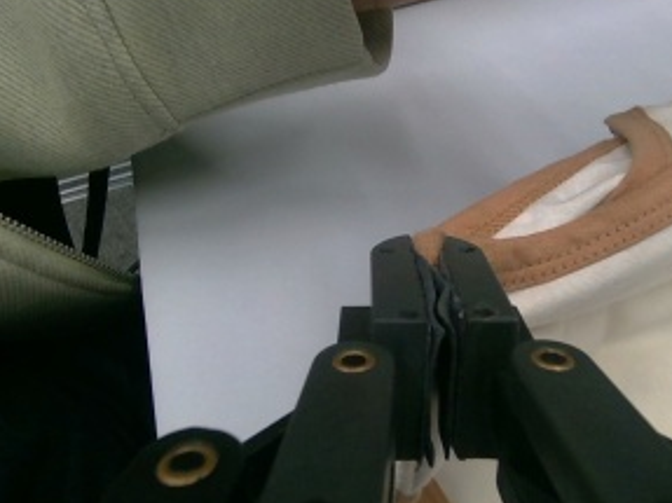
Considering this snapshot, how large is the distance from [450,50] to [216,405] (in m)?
0.225

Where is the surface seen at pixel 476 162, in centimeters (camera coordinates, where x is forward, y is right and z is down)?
(22.9, 6.5, -4.1)

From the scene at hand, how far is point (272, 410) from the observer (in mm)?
174

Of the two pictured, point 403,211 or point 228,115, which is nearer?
point 403,211

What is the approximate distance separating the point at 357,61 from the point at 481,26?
0.160 m

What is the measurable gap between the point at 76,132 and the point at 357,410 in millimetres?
167

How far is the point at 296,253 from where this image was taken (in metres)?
0.213

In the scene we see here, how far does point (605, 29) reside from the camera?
0.279 meters

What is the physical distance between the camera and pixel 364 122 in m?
0.256

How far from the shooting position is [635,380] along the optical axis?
140 mm

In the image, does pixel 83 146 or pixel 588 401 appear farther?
pixel 83 146

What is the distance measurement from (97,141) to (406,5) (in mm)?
216

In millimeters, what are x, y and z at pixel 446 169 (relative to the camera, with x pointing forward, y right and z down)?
(229, 51, -38)

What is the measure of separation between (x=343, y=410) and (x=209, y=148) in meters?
0.220

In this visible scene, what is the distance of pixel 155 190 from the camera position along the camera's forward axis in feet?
0.810

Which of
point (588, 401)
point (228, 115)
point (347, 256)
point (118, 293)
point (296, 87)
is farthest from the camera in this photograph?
point (228, 115)

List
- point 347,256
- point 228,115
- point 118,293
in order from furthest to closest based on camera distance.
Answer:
point 228,115 → point 118,293 → point 347,256

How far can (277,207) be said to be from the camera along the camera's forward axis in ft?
0.753

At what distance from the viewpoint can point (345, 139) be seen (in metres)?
0.250

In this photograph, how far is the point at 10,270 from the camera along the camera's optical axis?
0.674 ft

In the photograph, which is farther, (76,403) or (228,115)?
(228,115)

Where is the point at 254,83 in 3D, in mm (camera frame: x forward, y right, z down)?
(178, -28, -58)

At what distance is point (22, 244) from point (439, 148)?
0.179 metres
